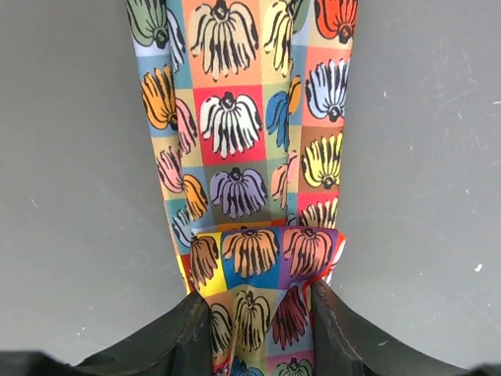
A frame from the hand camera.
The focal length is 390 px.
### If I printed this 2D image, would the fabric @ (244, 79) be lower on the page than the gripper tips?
no

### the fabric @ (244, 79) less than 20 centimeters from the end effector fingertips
yes

